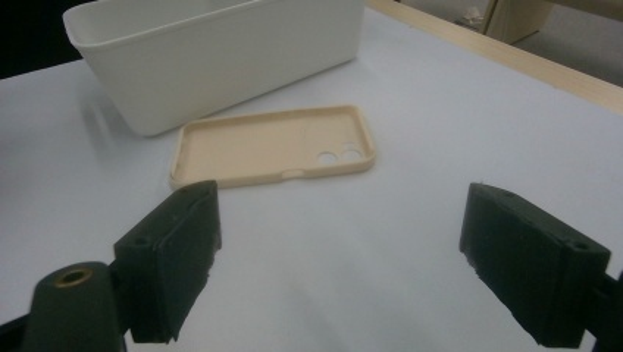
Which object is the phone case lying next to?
The phone case is lying next to the white bin.
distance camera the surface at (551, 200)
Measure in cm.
23.5 cm
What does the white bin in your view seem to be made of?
Smooth plastic
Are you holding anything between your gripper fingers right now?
No, the gripper is open and holding nothing.
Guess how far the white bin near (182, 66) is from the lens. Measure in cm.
26.9 cm
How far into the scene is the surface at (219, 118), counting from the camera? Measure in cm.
30.4 cm
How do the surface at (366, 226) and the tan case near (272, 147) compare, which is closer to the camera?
The surface at (366, 226)
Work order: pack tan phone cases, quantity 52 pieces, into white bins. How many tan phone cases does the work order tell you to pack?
52 pieces
